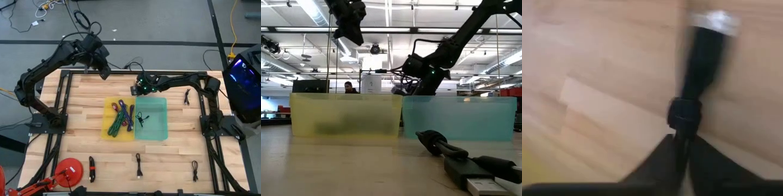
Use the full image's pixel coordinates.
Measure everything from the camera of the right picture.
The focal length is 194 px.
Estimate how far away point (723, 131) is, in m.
0.11
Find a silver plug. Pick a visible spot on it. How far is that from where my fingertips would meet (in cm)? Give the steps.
Where the fingertips would meet: at (682, 141), depth ≈ 10.9 cm
Silver plug: at (714, 21), depth ≈ 11.2 cm
Ahead = object depth - fingertip depth = 11.2 - 10.9 = 0.3 cm
Right of the fingertips ≈ 1.9 cm
Down from the fingertips ≈ -7.0 cm
Straight-line distance = sqrt(ahead^2 + right^2 + down^2) = sqrt(0.3^2 + 1.9^2 + (-7.0)^2) = 7.3 cm
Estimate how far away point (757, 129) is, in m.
0.10
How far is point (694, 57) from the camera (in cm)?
10.3
